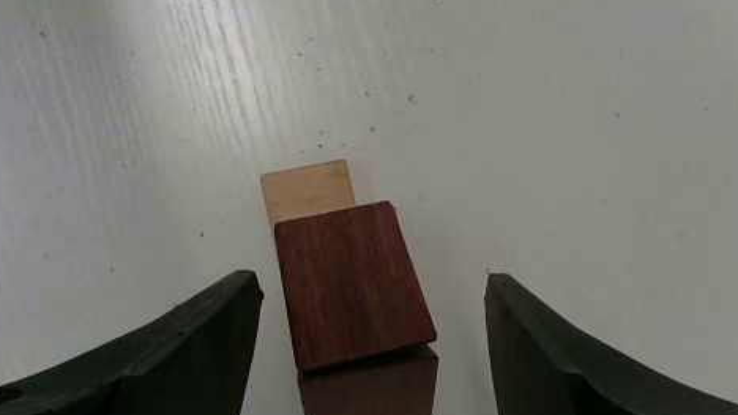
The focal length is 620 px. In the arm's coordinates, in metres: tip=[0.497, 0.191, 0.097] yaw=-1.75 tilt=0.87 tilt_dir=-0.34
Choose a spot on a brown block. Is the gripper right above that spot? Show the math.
Brown block: pixel (350, 283)
Where the gripper would land: (369, 286)
Offset right in the image: about -0.006 m
Offset up in the image: about 0.003 m
Image right, in the arm's axes = (cos(yaw), sin(yaw)) = (cos(-1.75), sin(-1.75)) = (-0.178, -0.984)
Image up, in the arm's axes = (-sin(yaw), cos(yaw)) = (0.984, -0.178)
Move = offset right * image right + offset up * image up = -0.006 * (-0.178, -0.984) + 0.003 * (0.984, -0.178) = (0.004, 0.005) m
Target = tip + move = (0.497, 0.191) + (0.004, 0.005) = (0.501, 0.196) m
Length of the move = sqrt(0.004^2 + 0.005^2) = 0.006 m
Lined up (within 0.02 m)? 0.006 < 0.02, so yes
